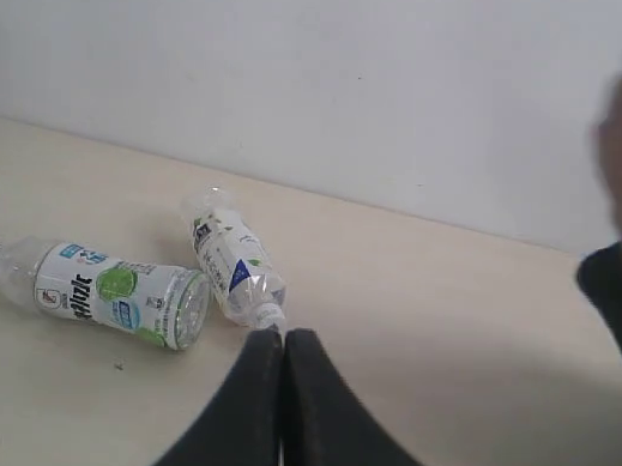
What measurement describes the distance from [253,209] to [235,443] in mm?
682

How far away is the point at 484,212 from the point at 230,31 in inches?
15.24

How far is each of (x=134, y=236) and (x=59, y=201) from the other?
132 mm

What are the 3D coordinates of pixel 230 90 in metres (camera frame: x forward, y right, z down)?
(0.777, -0.107, -0.190)

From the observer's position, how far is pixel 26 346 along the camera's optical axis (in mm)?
513

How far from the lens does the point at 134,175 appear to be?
2.649 ft

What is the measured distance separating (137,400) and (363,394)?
18.5cm

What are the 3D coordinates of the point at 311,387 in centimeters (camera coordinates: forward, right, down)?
(9.3, 0.0, 2.4)

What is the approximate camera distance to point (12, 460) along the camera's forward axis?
418 mm

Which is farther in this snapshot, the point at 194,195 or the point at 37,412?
the point at 194,195

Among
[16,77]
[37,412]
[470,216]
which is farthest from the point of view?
[16,77]

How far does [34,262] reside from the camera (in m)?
0.516

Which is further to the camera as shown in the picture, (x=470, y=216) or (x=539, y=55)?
(x=470, y=216)

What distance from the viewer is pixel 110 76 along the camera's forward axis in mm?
836

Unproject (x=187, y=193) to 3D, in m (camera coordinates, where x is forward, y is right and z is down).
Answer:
(0.776, -0.164, -0.053)

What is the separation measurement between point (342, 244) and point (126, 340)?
0.277 m

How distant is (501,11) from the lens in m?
0.612

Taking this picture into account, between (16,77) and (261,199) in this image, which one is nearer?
(261,199)

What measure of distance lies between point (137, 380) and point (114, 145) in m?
0.496

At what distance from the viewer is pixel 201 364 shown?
0.513m

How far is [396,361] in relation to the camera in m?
0.541

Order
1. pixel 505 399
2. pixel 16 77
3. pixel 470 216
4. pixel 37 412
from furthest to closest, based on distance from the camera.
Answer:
pixel 16 77 > pixel 470 216 > pixel 505 399 > pixel 37 412

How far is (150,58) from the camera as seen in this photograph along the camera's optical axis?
0.796 meters
